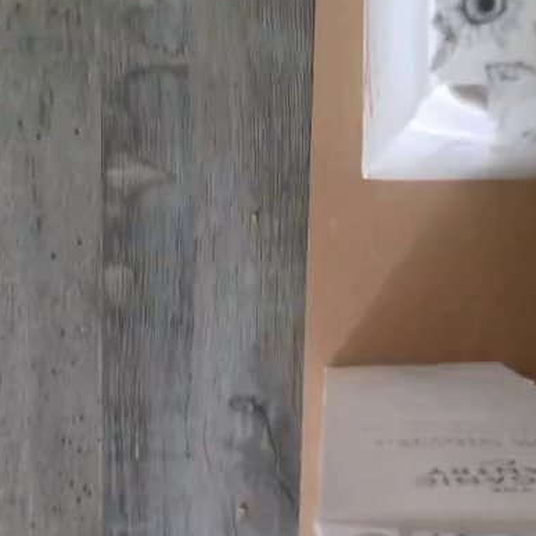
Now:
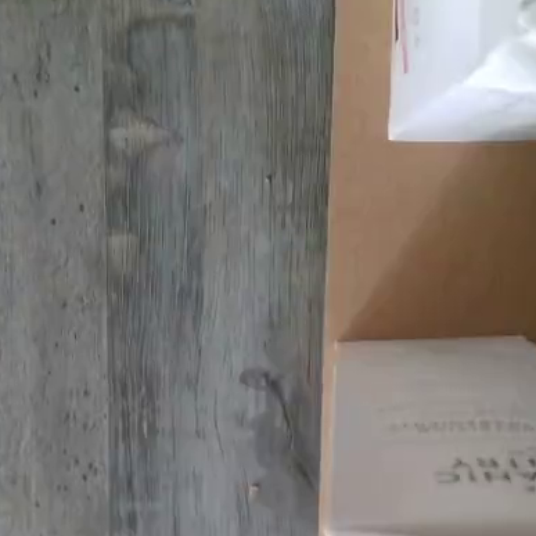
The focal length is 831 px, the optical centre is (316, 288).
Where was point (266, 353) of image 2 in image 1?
[253, 380]
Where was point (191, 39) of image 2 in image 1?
[184, 86]
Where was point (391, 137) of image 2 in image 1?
[364, 175]
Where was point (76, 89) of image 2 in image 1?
[76, 132]
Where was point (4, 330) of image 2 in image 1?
[5, 357]
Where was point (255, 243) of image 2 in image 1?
[243, 275]
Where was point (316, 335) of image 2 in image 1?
[300, 362]
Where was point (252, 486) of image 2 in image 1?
[240, 508]
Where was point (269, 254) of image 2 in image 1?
[256, 285]
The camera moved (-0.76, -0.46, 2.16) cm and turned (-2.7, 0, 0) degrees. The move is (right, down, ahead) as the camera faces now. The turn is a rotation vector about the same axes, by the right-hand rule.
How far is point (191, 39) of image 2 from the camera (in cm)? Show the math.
In image 1: (184, 86)
Lens distortion: small
With the camera's turn undone = (184, 86) rotated by (2.7, 0, 0) degrees = (182, 44)
Disparity in x = 182 - 191 = -9 px, too small to triangulate
Estimated depth ≈ 34.7 cm
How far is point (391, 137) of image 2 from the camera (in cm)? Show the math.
In image 1: (364, 175)
Lens distortion: small
With the camera's turn undone = (364, 175) rotated by (2.7, 0, 0) degrees = (364, 135)
Disparity in x = 364 - 391 = -27 px
Pixels from centre = 364 - 316 = 48 px
Depth = (focal length × move right - pixels from centre × move ahead) / disparity = (831 × (-0.76) - 48 × 2.16) / (-27) = (-631.56 - 103.68) / (-27) = -735.24 / (-27) = 27.2 cm
